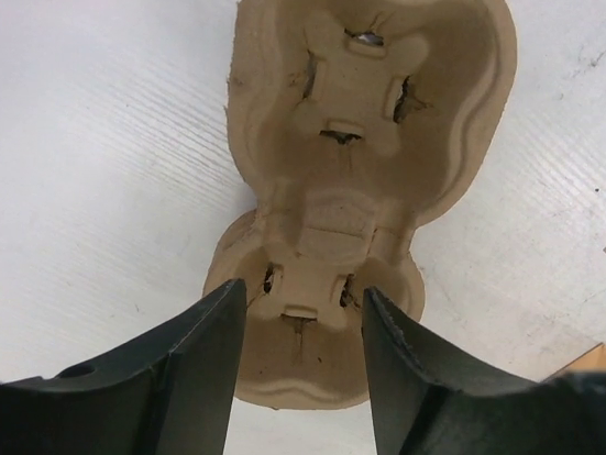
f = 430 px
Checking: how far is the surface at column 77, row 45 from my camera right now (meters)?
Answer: 0.216 m
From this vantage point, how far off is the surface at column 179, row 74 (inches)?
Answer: 8.7 in
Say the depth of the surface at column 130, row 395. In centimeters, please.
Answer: 6.2 cm
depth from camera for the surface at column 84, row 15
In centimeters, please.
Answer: 21.0 cm
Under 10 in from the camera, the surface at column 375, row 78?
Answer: Yes
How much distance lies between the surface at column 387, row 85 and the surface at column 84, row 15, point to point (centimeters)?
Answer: 14.8 cm
